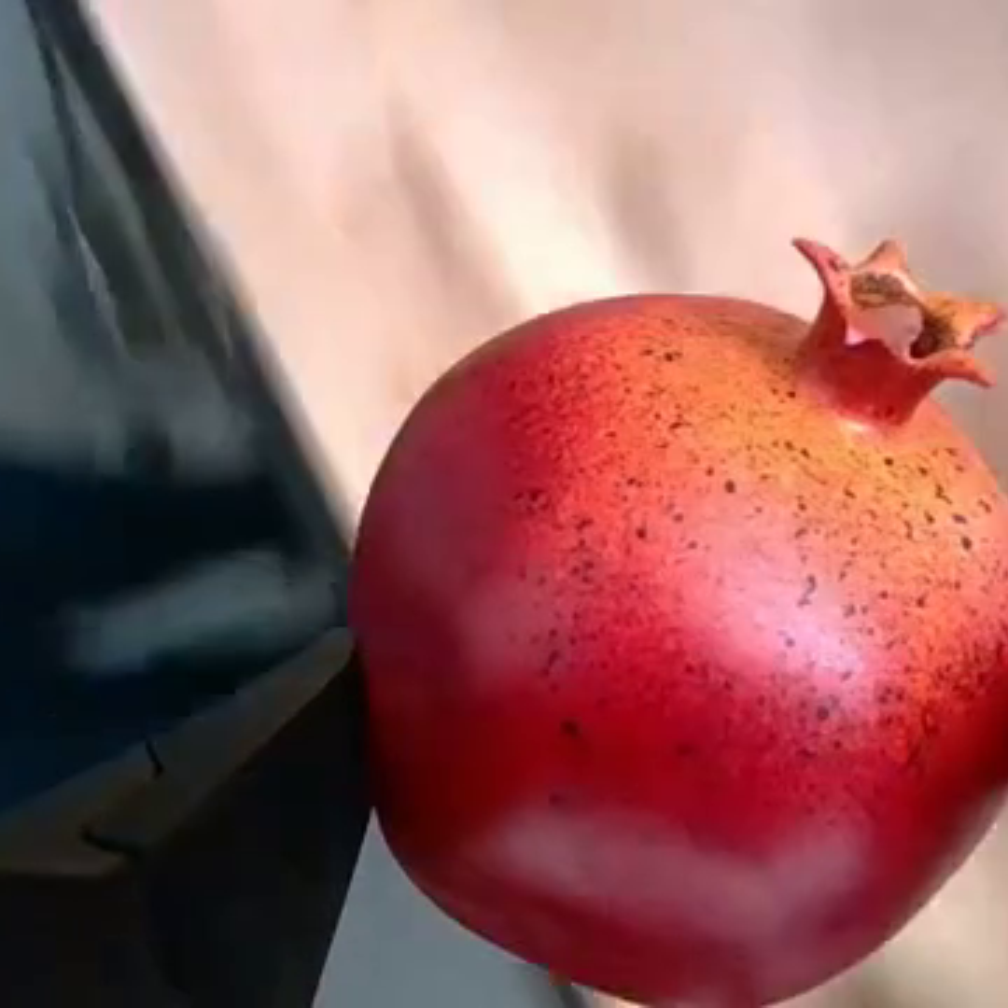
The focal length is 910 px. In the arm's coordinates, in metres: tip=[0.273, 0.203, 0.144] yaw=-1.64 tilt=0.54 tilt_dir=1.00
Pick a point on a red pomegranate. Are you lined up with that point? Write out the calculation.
Red pomegranate: pixel (704, 645)
Spot straight below the gripper: (696, 661)
Error right in the picture ≈ 0.012 m
Error up in the picture ≈ 0.010 m
Picture right, in the arm's axes = (cos(yaw), sin(yaw)) = (cos(-1.64), sin(-1.64)) = (-0.069, -0.998)
Picture up, in the arm's axes = (-sin(yaw), cos(yaw)) = (0.998, -0.069)
Move = error right · picture right + error up · picture up = 0.012 · (-0.069, -0.998) + 0.010 · (0.998, -0.069) = (0.009, -0.013) m
Target = tip + move = (0.273, 0.203) + (0.009, -0.013) = (0.282, 0.190) m
Distance to move = √(0.009² + (-0.013)²) = 0.016 m
Lined up (within 0.02 m)? 0.016 < 0.02, so yes
